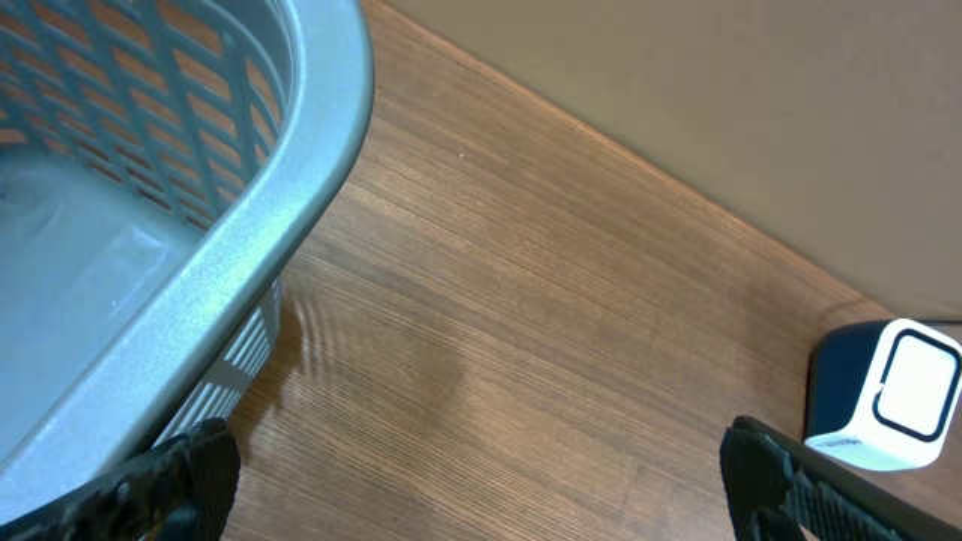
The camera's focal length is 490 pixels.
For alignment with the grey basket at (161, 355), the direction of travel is left.
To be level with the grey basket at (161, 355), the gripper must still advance 0.005 m.
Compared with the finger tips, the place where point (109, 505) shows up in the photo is lower.
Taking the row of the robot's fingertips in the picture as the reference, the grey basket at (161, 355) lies above it.
